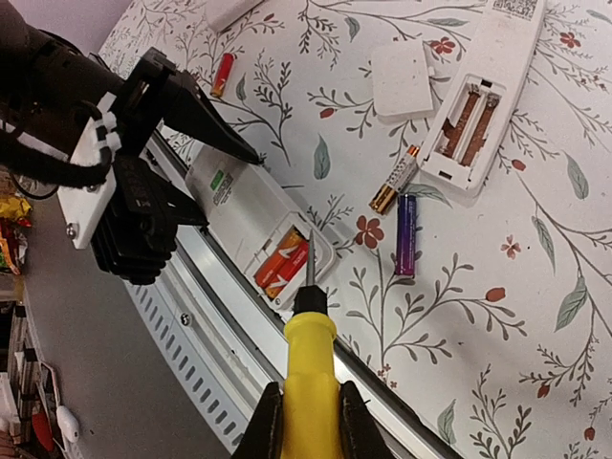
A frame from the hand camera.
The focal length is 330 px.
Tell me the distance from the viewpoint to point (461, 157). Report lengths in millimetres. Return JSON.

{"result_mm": 156}

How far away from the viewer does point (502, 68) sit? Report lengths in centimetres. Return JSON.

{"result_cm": 13.9}

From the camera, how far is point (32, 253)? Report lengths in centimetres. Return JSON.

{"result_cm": 48.9}

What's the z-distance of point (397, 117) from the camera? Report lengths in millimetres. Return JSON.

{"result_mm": 182}

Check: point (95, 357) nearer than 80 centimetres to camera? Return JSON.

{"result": true}

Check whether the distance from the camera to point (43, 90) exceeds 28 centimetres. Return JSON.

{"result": false}

